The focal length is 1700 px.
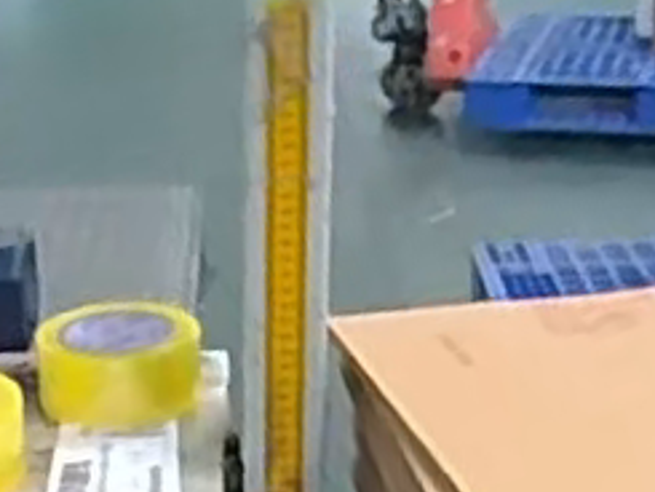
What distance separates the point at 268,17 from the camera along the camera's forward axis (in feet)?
3.218

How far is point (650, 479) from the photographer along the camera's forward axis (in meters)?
0.887

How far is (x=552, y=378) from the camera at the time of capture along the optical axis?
101.1 cm

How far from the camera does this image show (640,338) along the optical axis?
107.7 centimetres

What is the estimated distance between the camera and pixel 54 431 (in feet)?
3.655

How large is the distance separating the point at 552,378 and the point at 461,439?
105mm

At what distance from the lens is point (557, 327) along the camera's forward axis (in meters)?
1.107

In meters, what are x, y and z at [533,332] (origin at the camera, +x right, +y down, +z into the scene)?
(0.128, 0.055, 1.088)

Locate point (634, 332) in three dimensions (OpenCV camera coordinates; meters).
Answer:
(0.190, 0.054, 1.087)

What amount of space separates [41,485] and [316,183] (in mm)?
256

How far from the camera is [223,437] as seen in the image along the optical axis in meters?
1.126

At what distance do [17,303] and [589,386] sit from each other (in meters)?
0.468

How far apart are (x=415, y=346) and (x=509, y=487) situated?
0.628 ft

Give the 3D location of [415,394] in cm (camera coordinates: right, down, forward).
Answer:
(5.0, 8.6, 99.0)

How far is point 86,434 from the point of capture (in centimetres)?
111.1

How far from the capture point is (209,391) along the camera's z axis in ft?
3.804
